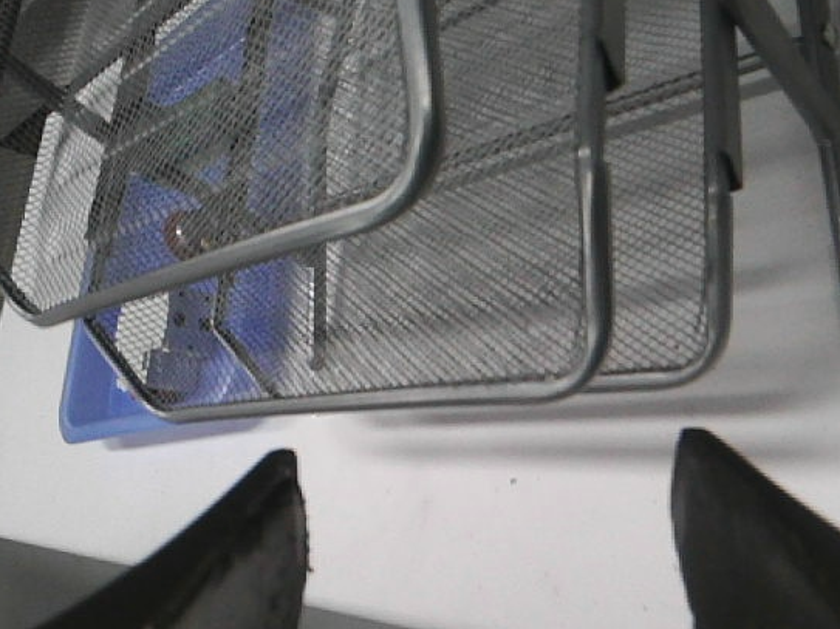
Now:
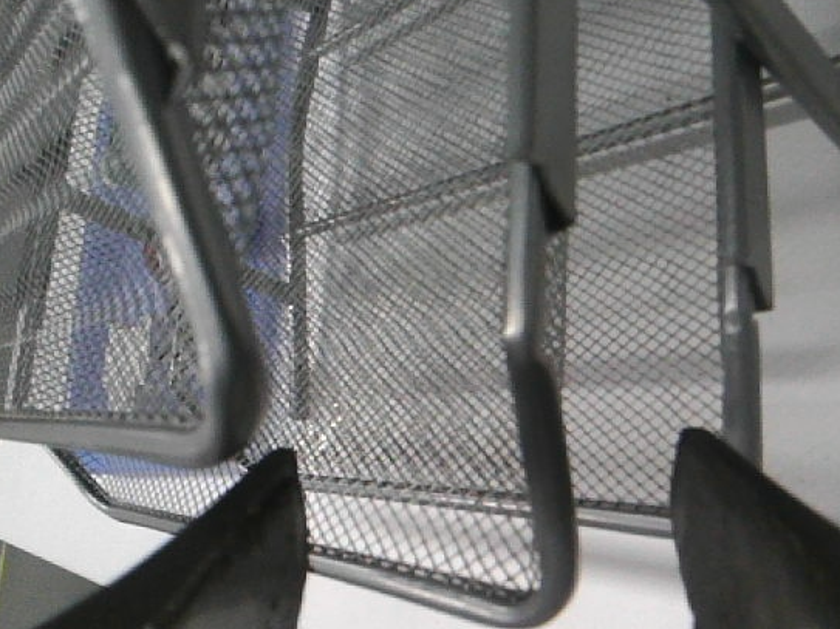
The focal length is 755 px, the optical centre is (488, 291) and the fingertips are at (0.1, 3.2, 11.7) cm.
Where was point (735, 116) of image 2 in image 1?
[717, 55]
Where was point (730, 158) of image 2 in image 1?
[714, 81]
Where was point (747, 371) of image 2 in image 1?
[723, 235]
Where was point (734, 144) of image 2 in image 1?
[716, 72]
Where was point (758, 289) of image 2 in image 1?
[733, 173]
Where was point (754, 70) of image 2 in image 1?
[730, 30]
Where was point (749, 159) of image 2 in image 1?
[727, 82]
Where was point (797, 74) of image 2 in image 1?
[761, 34]
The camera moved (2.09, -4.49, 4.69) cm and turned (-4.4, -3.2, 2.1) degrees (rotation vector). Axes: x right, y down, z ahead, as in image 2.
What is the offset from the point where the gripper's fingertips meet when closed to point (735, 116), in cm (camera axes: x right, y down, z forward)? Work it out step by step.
In image 1: (717, 55)
Lens distortion: small
With the camera's turn undone = (717, 55) rotated by (4.4, 3.2, -2.1) degrees = (761, -25)
Disparity in y = -25 - 116 = -141 px
Pixels from centre = -25 - 291 = -316 px
Depth = (focal length × move down - pixels from centre × move ahead) / disparity = (755 × (-4.49) - (-316) × 4.69) / (-141) = (-3389.95 - (-1482.04)) / (-141) = -1907.91 / (-141) = 13.5 cm
Right of the camera = (x - centre x) × depth / focal length = (735 - 488) × 13.5 / 755 = 4.4 cm
Down from the camera = (y - centre y) × depth / focal length = (116 - 291) × 13.5 / 755 = -3.1 cm
Offset = (right, down, depth) - fingertips = (4.4, -3.1, 13.5) - (0.1, 3.2, 11.7) = (4.3, -6.3, 1.8) cm
Between the fingers? no
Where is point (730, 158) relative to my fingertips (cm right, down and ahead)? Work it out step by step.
In image 1: (714, 81)
Lens distortion: small
With the camera's turn undone = (714, 81) rotated by (4.4, 3.2, -2.1) degrees = (758, 3)
Disparity in y = 3 - 158 = -155 px
Pixels from centre = 3 - 291 = -288 px
Depth = (focal length × move down - pixels from centre × move ahead) / disparity = (755 × (-4.49) - (-288) × 4.69) / (-155) = (-3389.95 - (-1350.72)) / (-155) = -2039.23 / (-155) = 13.2 cm
Right of the camera = (x - centre x) × depth / focal length = (730 - 488) × 13.2 / 755 = 4.2 cm
Down from the camera = (y - centre y) × depth / focal length = (158 - 291) × 13.2 / 755 = -2.3 cm
Offset = (right, down, depth) - fingertips = (4.2, -2.3, 13.2) - (0.1, 3.2, 11.7) = (4.1, -5.5, 1.5) cm
Between the fingers? no
